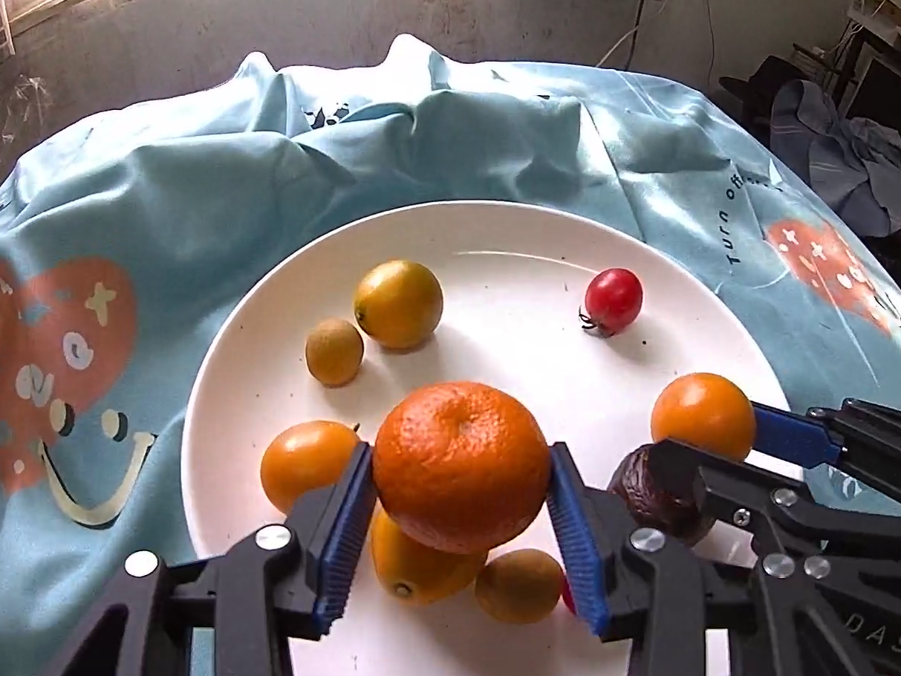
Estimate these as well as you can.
### If the aim is to nudge the yellow-green citrus at (397, 303) so it ends up nearer the cherry tomato at (613, 301), should the gripper contact the yellow-green citrus at (397, 303) on its left or right side from the camera's perspective?
Left.

### If the cherry tomato at (613, 301) were pushed sideways until it fit snugly against the large mandarin at (460, 466), which way would it travel in the photo, left or right?
Left.

### Would nudging the camera rightward bring the blue cloth at (88, 251) closer to the middle of the view?
No.

### Suppose someone pokes the white plate at (682, 325) so it slides left in the picture; does it go away from the centre or toward the centre of the frame?
Toward the centre.

